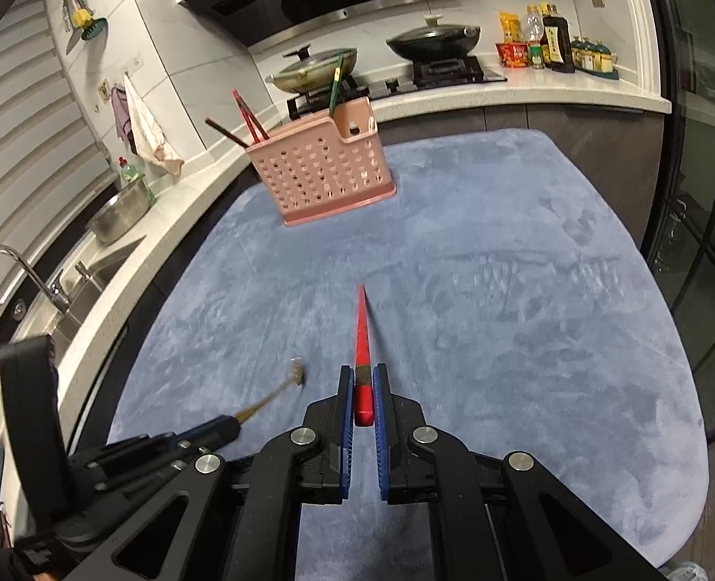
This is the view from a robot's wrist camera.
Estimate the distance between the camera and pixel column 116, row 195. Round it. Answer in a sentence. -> That's 82 cm.
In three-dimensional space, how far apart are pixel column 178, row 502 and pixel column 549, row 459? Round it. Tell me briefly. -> Close to 22 cm.
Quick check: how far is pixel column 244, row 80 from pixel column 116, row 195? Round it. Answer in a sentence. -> That's roughly 69 cm.
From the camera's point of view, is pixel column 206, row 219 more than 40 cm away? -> Yes
